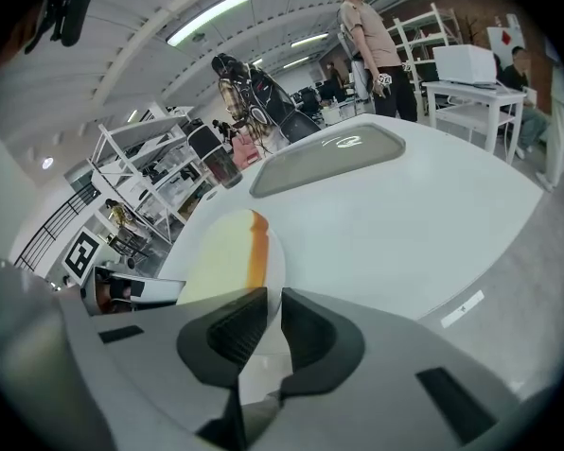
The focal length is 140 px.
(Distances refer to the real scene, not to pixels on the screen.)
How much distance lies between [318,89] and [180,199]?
6273mm

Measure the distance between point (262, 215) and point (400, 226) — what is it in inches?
8.88

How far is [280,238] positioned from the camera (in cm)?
21.5

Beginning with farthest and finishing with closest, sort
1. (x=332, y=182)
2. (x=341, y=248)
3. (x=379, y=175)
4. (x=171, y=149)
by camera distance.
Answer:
(x=171, y=149)
(x=332, y=182)
(x=379, y=175)
(x=341, y=248)

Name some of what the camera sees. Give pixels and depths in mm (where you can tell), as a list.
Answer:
- dark cup [225, 168]: 447 mm
- person [367, 31]

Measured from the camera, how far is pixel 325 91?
4114 mm

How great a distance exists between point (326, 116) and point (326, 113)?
0.097m

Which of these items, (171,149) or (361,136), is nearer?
(361,136)

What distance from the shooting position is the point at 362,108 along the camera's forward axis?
253.8cm

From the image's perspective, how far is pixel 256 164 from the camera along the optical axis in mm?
549

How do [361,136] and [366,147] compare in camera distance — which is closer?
[366,147]

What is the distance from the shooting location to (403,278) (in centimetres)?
10.6

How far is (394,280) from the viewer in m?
0.110

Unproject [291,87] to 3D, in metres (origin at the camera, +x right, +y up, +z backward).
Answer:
(0.452, 5.489, -4.277)

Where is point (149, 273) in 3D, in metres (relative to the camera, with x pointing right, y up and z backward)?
(-1.931, -0.745, -1.596)

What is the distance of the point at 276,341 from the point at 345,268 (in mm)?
100

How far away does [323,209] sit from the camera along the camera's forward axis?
214 mm

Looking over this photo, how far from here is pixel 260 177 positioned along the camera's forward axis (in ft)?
1.325
